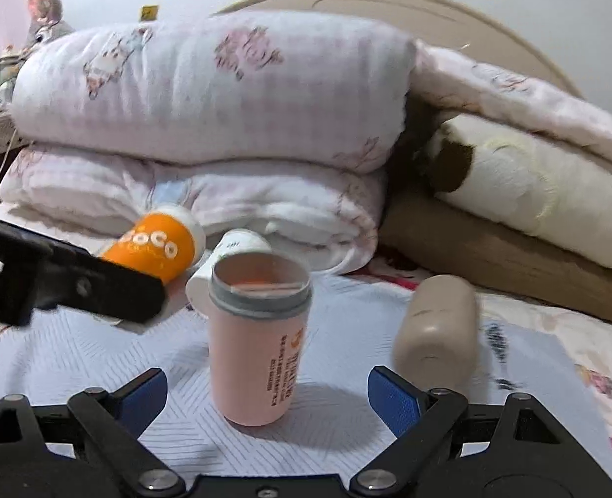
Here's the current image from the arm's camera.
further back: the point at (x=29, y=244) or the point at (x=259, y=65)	the point at (x=259, y=65)
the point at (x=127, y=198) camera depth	47.5 cm
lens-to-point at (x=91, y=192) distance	46.1 cm
